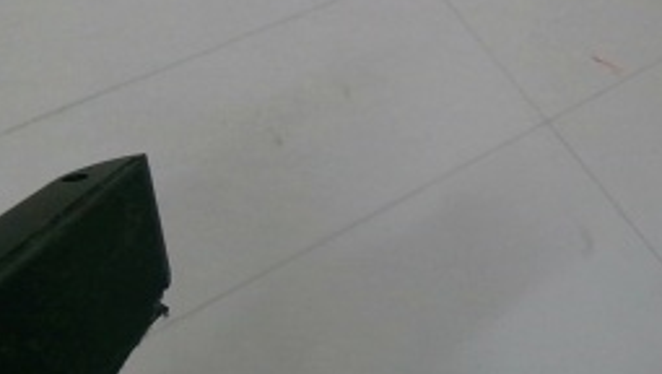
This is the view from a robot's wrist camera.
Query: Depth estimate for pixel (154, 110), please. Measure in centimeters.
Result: It's roughly 21.6 centimeters from the lens.
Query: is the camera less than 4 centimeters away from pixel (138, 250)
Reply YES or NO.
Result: NO.
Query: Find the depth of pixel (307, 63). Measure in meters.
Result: About 0.225 meters.
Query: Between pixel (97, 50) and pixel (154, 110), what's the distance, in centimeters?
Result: Roughly 3.6 centimeters in a straight line.
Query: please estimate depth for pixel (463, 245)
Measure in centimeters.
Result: About 18.8 centimeters.
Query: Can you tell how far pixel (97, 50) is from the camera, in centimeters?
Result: It's about 22.9 centimeters away.
